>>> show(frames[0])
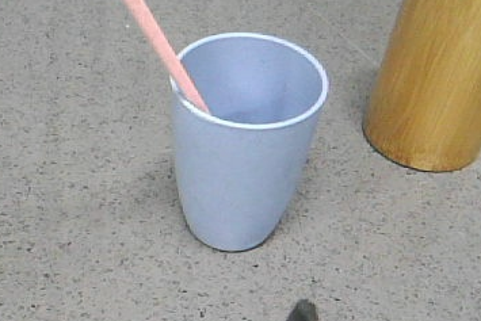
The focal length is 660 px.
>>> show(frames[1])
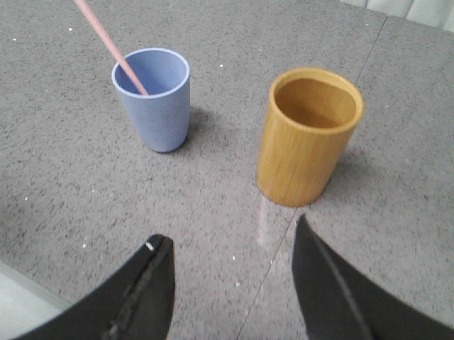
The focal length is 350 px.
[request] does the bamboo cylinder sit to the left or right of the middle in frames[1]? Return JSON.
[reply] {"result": "right"}
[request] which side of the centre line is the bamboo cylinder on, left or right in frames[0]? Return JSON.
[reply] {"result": "right"}
